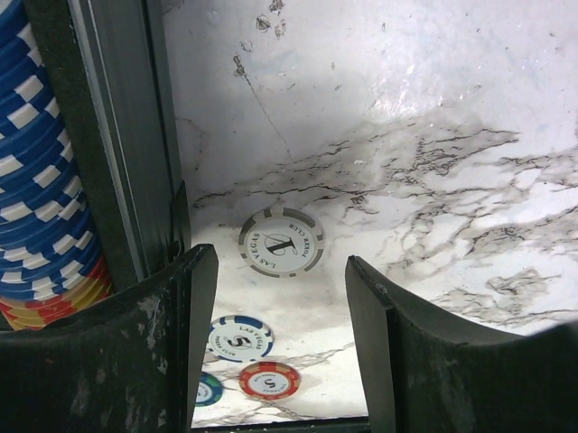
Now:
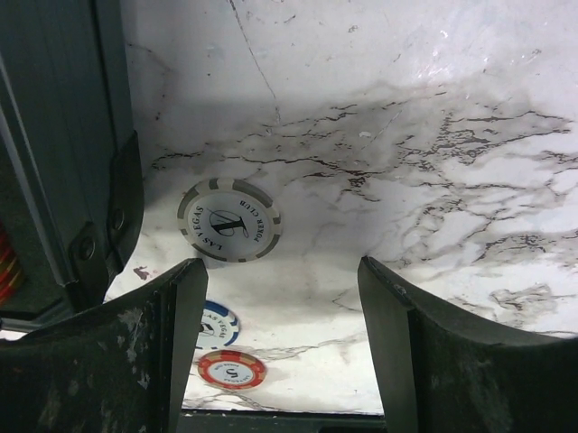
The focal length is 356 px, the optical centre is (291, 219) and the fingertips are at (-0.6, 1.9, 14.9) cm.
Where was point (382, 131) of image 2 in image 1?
[371, 158]
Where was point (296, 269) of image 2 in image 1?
[317, 278]
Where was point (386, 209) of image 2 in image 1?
[384, 219]
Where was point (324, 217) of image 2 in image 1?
[335, 232]
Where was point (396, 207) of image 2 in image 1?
[392, 217]
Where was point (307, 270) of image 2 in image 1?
[326, 278]
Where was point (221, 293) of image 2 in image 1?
[255, 308]
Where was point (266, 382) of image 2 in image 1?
[301, 389]
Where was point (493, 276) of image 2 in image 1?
[485, 266]
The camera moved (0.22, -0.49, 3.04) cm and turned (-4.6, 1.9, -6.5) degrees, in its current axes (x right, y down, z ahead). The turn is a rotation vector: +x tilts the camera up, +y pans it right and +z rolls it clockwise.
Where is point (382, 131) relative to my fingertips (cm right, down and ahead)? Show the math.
In image 1: (371, 158)
Lens distortion: small
Without the rotation = (371, 158) rotated by (4.6, -1.9, 6.5) degrees = (368, 138)
Disparity in x = 368 - 382 = -14 px
Pixels from centre = 368 - 291 = 77 px
Depth = (focal length · move right - pixels from centre · move ahead) / disparity = (356 · 0.22 - 77 · 3.04) / (-14) = (78.32 - 234.08) / (-14) = -155.76 / (-14) = 11.1 cm
Right of the camera = (x - centre x) · depth / focal length = (382 - 291) · 11.1 / 356 = 2.8 cm
Down from the camera = (y - centre y) · depth / focal length = (131 - 219) · 11.1 / 356 = -2.7 cm
From the fingertips = (right, down, depth) - fingertips = (2.8, -2.7, 11.1) - (-0.6, 1.9, 14.9) = (3.4, -4.6, -3.8) cm
Would the fingertips close on that exact spot? no
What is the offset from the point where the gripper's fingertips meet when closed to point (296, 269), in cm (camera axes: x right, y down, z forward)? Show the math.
In image 1: (317, 278)
Lens distortion: small
Without the rotation = (317, 278) rotated by (4.6, -1.9, 6.5) degrees = (300, 251)
Disparity in y = 251 - 269 = -18 px
Pixels from centre = 251 - 219 = 32 px
Depth = (focal length · move down - pixels from centre · move ahead) / disparity = (356 · (-0.49) - 32 · 3.04) / (-18) = (-174.44 - 97.28) / (-18) = -271.72 / (-18) = 15.1 cm
Right of the camera = (x - centre x) · depth / focal length = (296 - 291) · 15.1 / 356 = 0.2 cm
Down from the camera = (y - centre y) · depth / focal length = (269 - 219) · 15.1 / 356 = 2.1 cm
From the fingertips = (right, down, depth) - fingertips = (0.2, 2.1, 15.1) - (-0.6, 1.9, 14.9) = (0.8, 0.2, 0.2) cm
Would the fingertips close on that exact spot? yes
